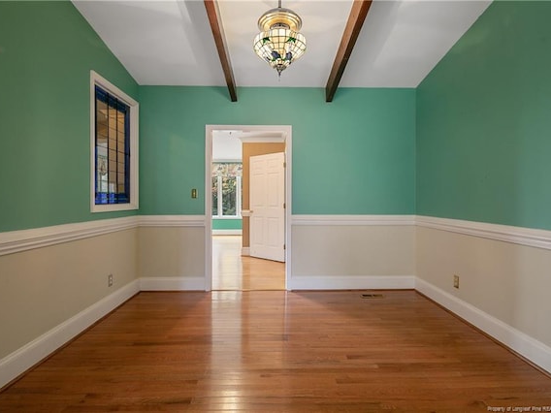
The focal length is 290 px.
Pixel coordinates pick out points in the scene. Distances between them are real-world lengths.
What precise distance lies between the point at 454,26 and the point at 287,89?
5.85 ft

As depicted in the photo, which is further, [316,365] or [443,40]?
[443,40]

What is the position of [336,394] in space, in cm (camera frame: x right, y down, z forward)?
(35, 110, 168)

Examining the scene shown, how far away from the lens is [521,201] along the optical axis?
6.86ft

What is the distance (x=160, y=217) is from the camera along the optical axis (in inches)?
141

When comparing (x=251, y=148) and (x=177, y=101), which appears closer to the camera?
(x=177, y=101)

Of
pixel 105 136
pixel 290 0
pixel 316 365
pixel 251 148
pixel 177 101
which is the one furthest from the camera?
pixel 251 148

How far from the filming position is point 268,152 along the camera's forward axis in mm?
5848

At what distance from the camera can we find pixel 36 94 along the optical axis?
2007mm

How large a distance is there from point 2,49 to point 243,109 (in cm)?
222

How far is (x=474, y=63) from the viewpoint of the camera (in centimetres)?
256

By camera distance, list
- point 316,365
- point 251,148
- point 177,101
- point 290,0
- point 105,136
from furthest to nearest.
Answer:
1. point 251,148
2. point 177,101
3. point 105,136
4. point 290,0
5. point 316,365

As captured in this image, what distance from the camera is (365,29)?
2.68m

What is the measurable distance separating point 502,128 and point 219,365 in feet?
9.15

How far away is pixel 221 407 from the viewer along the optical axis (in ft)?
5.23

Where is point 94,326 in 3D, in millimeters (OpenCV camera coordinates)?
(-1616, 1071, 2618)

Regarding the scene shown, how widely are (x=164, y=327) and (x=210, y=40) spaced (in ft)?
8.92

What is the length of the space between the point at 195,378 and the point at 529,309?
236 centimetres

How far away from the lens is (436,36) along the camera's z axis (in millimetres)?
2765

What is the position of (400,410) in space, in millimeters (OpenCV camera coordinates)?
(676, 1107, 1553)

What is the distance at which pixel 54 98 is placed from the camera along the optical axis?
218 cm

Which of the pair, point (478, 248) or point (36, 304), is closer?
point (36, 304)

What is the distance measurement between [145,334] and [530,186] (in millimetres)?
3170
